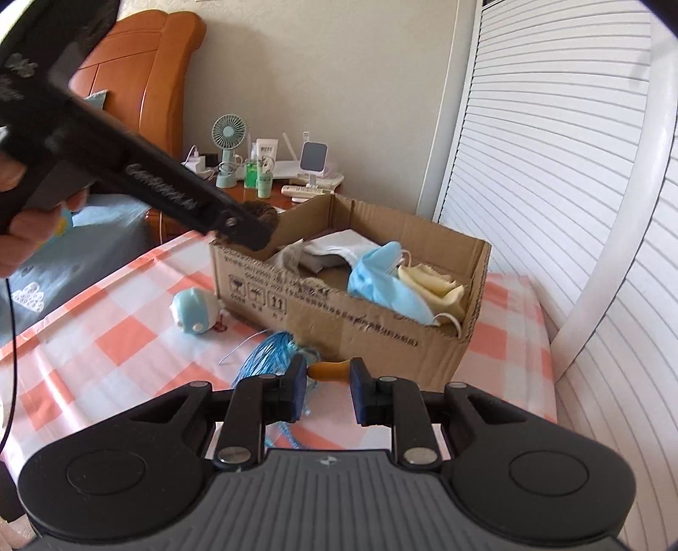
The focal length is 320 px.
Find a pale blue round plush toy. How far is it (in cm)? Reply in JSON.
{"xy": [194, 308], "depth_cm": 28.0}
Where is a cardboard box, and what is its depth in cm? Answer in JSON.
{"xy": [342, 326], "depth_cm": 25.9}
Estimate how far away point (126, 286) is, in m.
0.34
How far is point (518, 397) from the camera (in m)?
0.27
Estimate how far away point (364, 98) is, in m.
0.86
